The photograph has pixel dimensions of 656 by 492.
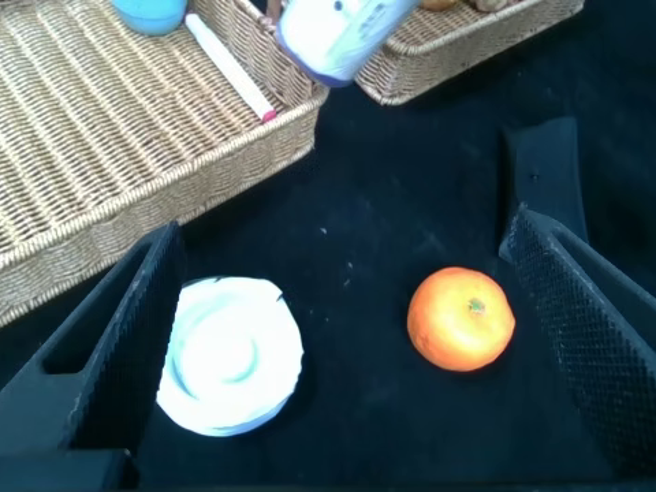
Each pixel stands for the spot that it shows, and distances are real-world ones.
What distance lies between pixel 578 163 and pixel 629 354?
0.46m

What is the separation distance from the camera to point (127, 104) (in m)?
0.38

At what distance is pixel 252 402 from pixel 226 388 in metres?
0.02

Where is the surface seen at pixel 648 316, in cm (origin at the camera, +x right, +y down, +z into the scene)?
(6.1, 1.4, 8.7)

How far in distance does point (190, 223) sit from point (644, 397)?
0.33 metres

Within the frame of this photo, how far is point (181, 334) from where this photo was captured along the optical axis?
0.29 m

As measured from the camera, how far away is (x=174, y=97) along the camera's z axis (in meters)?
0.40

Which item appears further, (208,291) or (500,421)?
(500,421)

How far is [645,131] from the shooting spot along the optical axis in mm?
516

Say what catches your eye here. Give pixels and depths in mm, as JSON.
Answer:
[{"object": "white pen", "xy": [228, 69], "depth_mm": 413}, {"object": "orange", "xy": [461, 319], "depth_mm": 308}]

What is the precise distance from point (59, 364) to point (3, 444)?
0.02 m

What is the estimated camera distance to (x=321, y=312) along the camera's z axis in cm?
34.1

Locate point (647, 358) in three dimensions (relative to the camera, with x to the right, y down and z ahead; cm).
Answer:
(5.5, 1.9, 7.8)

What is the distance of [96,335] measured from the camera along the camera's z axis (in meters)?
0.09

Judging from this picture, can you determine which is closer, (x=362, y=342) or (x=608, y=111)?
(x=362, y=342)

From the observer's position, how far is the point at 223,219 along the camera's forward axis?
36.2 centimetres

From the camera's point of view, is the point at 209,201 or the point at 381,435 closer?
the point at 381,435

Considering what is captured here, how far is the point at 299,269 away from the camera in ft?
1.16
